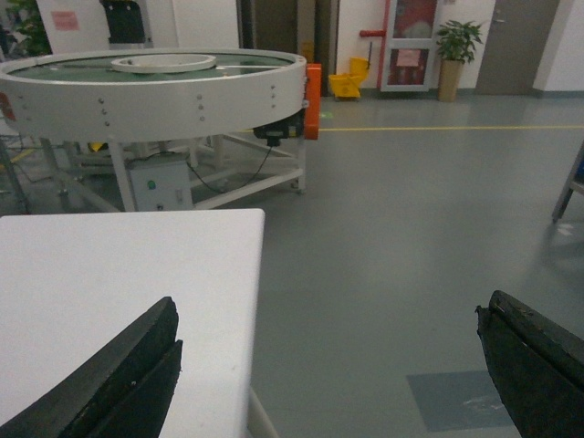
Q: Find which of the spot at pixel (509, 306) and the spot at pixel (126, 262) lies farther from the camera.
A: The spot at pixel (126, 262).
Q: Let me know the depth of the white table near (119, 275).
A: ~52.8 centimeters.
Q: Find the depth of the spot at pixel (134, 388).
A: ~7.7 centimeters.
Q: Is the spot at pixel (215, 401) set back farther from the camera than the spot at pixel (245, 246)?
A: No.
